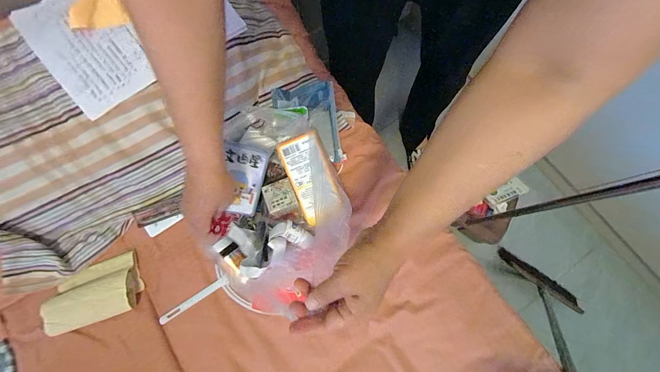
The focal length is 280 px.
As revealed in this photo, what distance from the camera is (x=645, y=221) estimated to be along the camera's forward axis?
0.944 meters

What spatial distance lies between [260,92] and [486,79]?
1.283ft

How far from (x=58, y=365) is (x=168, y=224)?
286mm

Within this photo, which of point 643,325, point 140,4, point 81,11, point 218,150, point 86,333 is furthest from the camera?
point 643,325

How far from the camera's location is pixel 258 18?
54.3 centimetres

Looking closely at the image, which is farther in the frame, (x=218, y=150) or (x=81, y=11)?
(x=81, y=11)

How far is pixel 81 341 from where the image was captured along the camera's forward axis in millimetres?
484

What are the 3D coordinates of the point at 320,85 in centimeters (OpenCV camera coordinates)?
(-1.8, -19.3, 53.6)

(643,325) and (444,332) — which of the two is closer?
(444,332)

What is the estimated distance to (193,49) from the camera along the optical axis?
0.278 metres

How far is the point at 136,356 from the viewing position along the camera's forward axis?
0.485 meters

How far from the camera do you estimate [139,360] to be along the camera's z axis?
1.587ft

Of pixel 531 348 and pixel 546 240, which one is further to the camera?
pixel 546 240

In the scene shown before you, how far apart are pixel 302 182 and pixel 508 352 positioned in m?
0.446

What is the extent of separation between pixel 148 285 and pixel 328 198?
1.212 feet

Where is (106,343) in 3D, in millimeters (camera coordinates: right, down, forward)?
(-391, 276, 488)

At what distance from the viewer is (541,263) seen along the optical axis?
0.952m

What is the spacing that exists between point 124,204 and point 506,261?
1121 mm

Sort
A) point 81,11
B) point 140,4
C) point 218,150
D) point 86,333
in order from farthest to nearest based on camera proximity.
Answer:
point 86,333, point 81,11, point 218,150, point 140,4

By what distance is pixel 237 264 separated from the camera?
1.466 feet

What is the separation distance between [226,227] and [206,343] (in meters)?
0.201

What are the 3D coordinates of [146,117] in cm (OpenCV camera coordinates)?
(-30.3, -11.3, 46.1)

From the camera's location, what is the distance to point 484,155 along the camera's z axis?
0.233 m
